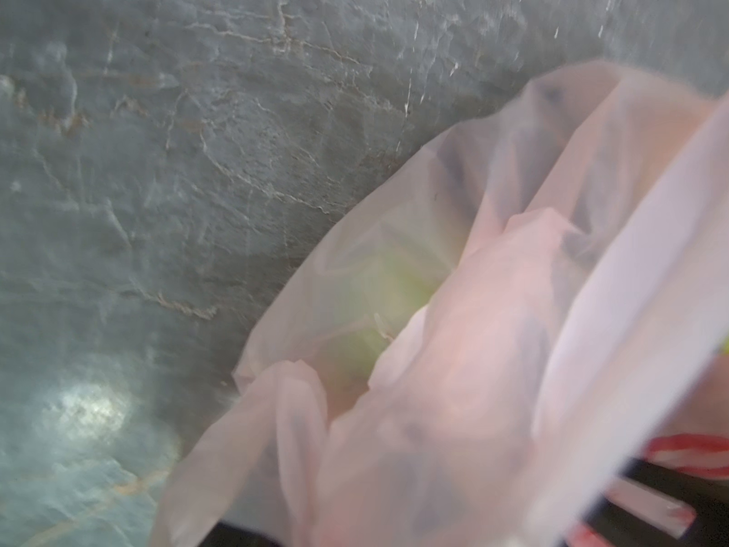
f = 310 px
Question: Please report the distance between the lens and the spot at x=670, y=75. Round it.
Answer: ~30 cm

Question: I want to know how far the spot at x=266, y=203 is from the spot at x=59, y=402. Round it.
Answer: ~10 cm

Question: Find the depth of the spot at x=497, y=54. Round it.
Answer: ~19 cm

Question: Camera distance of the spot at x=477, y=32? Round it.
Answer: ~19 cm

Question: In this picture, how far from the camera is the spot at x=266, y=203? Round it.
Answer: ~13 cm

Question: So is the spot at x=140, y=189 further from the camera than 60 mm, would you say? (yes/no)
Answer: yes

